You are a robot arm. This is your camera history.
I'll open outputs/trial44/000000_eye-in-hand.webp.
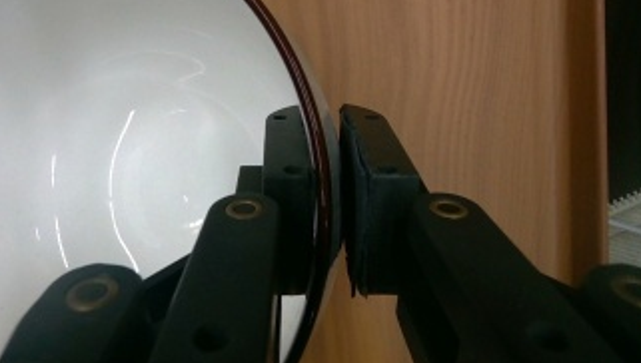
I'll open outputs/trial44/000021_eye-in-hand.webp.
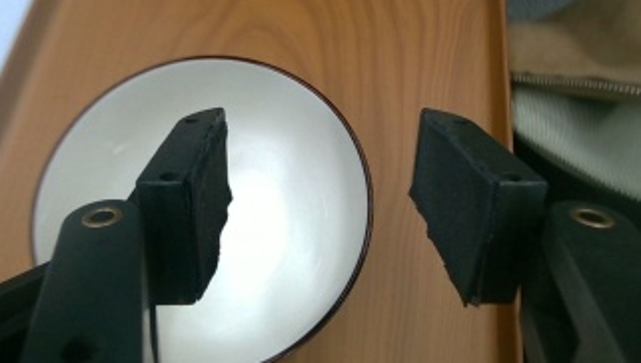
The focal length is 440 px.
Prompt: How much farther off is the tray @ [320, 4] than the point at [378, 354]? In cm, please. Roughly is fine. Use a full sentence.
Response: Behind the point at [378, 354], at a greater camera distance, sits the tray @ [320, 4], by 6 centimetres.

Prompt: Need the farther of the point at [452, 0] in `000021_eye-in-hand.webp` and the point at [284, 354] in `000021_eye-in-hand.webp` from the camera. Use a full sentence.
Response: Checking the point at [452, 0] in `000021_eye-in-hand.webp` against the point at [284, 354] in `000021_eye-in-hand.webp`, the farther from the camera turns out to be the point at [452, 0] in `000021_eye-in-hand.webp`.

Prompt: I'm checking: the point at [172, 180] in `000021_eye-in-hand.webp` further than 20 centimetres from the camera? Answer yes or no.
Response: No

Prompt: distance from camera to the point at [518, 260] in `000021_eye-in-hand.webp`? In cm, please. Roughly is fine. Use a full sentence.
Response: Looking through the camera, the point at [518, 260] in `000021_eye-in-hand.webp` is about 9 centimetres away.

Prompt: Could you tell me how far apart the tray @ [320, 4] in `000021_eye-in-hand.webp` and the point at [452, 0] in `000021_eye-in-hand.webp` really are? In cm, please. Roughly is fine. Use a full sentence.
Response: As the crow flies, the tray @ [320, 4] in `000021_eye-in-hand.webp` to the point at [452, 0] in `000021_eye-in-hand.webp` is 8 centimetres.

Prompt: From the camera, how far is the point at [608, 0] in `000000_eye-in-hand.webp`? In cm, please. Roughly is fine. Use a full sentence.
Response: Looking through the camera, the point at [608, 0] in `000000_eye-in-hand.webp` is about 17 centimetres away.

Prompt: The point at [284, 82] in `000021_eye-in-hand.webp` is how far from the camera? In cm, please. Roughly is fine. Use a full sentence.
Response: Along the camera's viewing axis, the point at [284, 82] in `000021_eye-in-hand.webp` is 16 centimetres out.

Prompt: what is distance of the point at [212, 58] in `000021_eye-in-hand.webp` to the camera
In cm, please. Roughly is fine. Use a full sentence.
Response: From the lens, the point at [212, 58] in `000021_eye-in-hand.webp` is about 16 centimetres away.

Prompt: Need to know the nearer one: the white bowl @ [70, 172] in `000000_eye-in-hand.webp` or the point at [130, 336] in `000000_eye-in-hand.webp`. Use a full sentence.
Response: Of the white bowl @ [70, 172] in `000000_eye-in-hand.webp` and the point at [130, 336] in `000000_eye-in-hand.webp`, the one in front from the camera's view is the point at [130, 336] in `000000_eye-in-hand.webp`.

